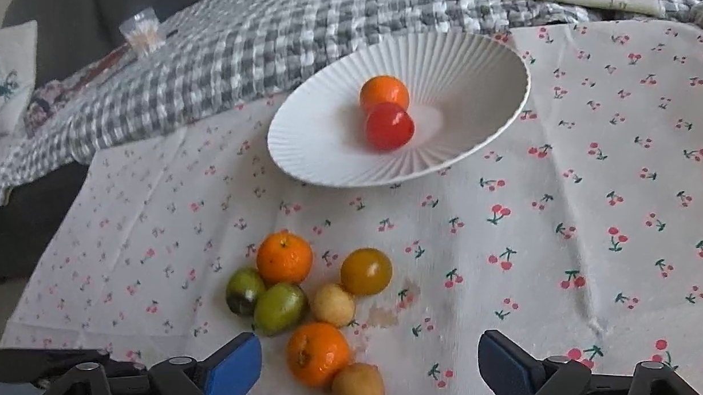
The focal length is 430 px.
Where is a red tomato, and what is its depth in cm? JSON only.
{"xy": [391, 127], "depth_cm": 31.6}
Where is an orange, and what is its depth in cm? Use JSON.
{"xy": [318, 347], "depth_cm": 21.5}
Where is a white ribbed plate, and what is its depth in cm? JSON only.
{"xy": [467, 83], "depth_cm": 34.3}
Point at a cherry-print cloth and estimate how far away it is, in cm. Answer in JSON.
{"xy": [648, 213], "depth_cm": 22.5}
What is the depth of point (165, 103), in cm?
50.4
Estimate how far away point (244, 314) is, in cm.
26.6
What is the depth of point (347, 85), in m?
0.389
